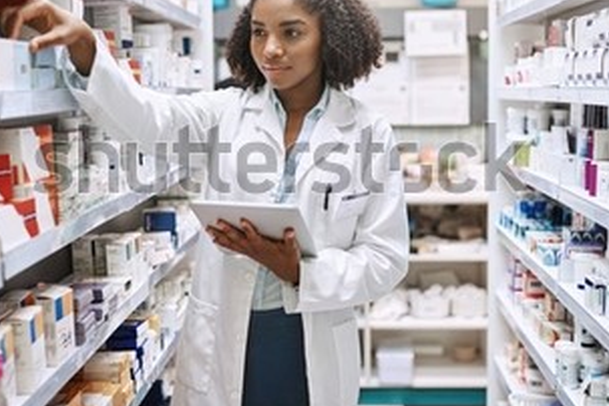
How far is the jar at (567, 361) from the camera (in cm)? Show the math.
Endpoints: (567, 340), (567, 387)
True size: about 14.2 cm
Size in the image = 387 - 340 = 47 px
Focal length: about 840 px
Distance = focal length * true size / size in the image = 840 * 14.2 / 47 = 253.8 cm
